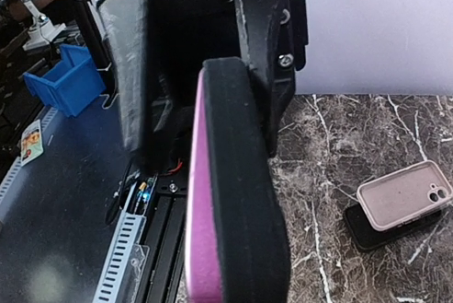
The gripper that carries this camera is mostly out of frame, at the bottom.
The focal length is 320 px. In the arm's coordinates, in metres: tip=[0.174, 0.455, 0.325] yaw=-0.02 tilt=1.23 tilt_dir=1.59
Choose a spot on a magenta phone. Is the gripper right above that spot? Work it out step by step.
Magenta phone: pixel (195, 242)
Spot straight below the gripper: (235, 302)
Offset right in the image ≈ -0.001 m
Offset up in the image ≈ -0.004 m
Image right, in the arm's axes = (cos(yaw), sin(yaw)) = (cos(-0.02), sin(-0.02)) = (1.000, -0.020)
Image up, in the arm's axes = (-sin(yaw), cos(yaw)) = (0.020, 1.000)
Move = offset right × image right + offset up × image up = -0.001 × (1.000, -0.020) + (-0.004) × (0.020, 1.000) = (-0.001, -0.004) m
Target = tip + move = (0.174, 0.455) + (-0.001, -0.004) = (0.173, 0.451) m
Length of the move = √((-0.001)² + (-0.004)²) = 0.004 m
Lined up (within 0.02 m)? 0.004 < 0.02, so yes
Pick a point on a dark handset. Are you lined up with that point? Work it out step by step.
Dark handset: pixel (357, 228)
Spot straight below the gripper: (235, 302)
Offset right in the image ≈ 0.142 m
Offset up in the image ≈ 0.175 m
Image right, in the arm's axes = (cos(yaw), sin(yaw)) = (cos(-0.02), sin(-0.02)) = (1.000, -0.020)
Image up, in the arm's axes = (-sin(yaw), cos(yaw)) = (0.020, 1.000)
Move = offset right × image right + offset up × image up = 0.142 × (1.000, -0.020) + 0.175 × (0.020, 1.000) = (0.145, 0.172) m
Target = tip + move = (0.174, 0.455) + (0.145, 0.172) = (0.319, 0.627) m
Length of the move = √(0.145² + 0.172²) = 0.225 m
Lined up (within 0.02 m)? 0.225 ≥ 0.02, so no
